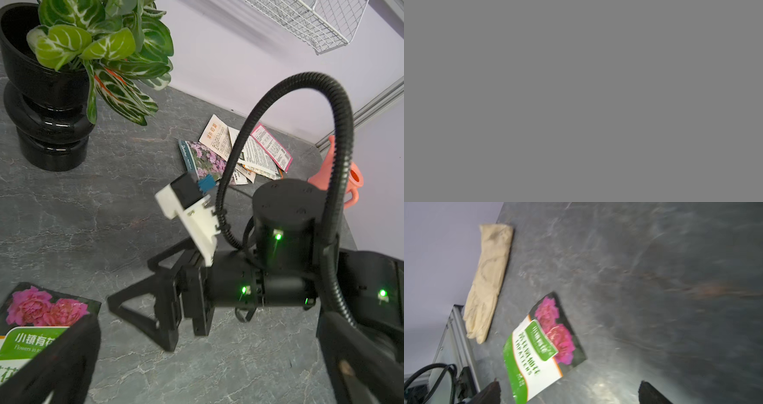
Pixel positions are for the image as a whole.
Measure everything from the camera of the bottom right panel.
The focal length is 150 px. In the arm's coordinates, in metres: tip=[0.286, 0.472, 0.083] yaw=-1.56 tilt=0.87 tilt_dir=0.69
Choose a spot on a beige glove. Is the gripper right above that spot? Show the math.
Beige glove: at (487, 279)
Where the gripper would land: (608, 372)
Gap right in the image ≈ -0.258 m
Gap up in the image ≈ 0.145 m
Image right, in the arm's axes = (cos(yaw), sin(yaw)) = (cos(-1.56), sin(-1.56)) = (0.011, -1.000)
Image up, in the arm's axes = (-sin(yaw), cos(yaw)) = (1.000, 0.011)
Move = gap right · image right + gap up · image up = -0.258 · (0.011, -1.000) + 0.145 · (1.000, 0.011) = (0.142, 0.260) m
Target = tip + move = (0.286, 0.472) + (0.142, 0.260) = (0.428, 0.732) m
Length of the move = √(0.142² + 0.260²) = 0.296 m
Lined up (within 0.02 m)? 0.296 ≥ 0.02, so no
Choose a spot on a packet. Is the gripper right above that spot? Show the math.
Packet: at (539, 348)
Where the gripper would land: (608, 372)
Gap right in the image ≈ -0.100 m
Gap up in the image ≈ 0.017 m
Image right, in the arm's axes = (cos(yaw), sin(yaw)) = (cos(-1.56), sin(-1.56)) = (0.011, -1.000)
Image up, in the arm's axes = (-sin(yaw), cos(yaw)) = (1.000, 0.011)
Move = gap right · image right + gap up · image up = -0.100 · (0.011, -1.000) + 0.017 · (1.000, 0.011) = (0.016, 0.100) m
Target = tip + move = (0.286, 0.472) + (0.016, 0.100) = (0.302, 0.572) m
Length of the move = √(0.016² + 0.100²) = 0.101 m
Lined up (within 0.02 m)? 0.101 ≥ 0.02, so no
